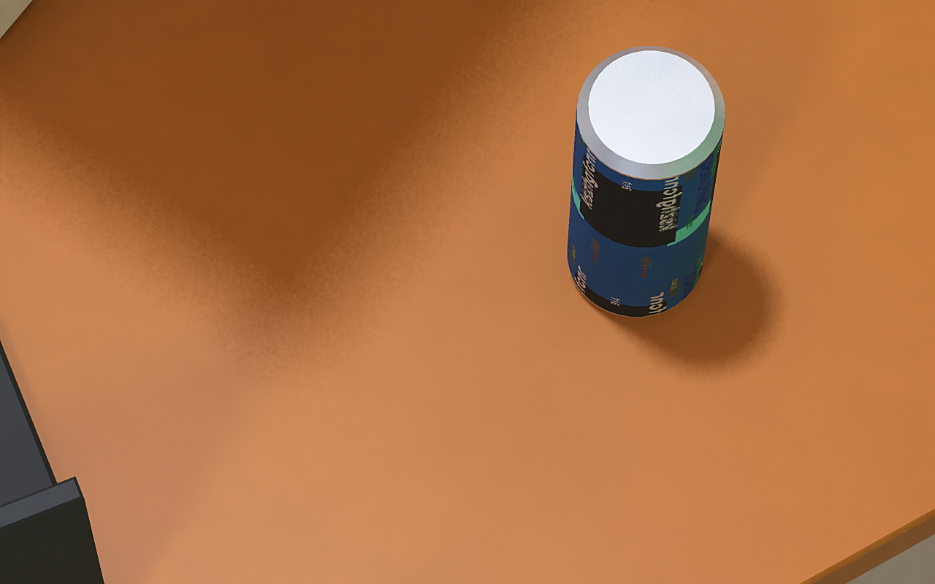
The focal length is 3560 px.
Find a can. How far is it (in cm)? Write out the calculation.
Pixel: (643, 179)
Endpoints: (572, 170), (713, 192)
Size in pixels = √((713 - 572)² + (192 - 170)²) = 143 px
Actual size ≈ 5.2 cm
Depth = focal length · actual size / size in pixels = 3560 · 5.2 / 143 = 129.5 cm
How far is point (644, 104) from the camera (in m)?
1.267
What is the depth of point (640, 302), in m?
1.362
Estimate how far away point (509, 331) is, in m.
1.378
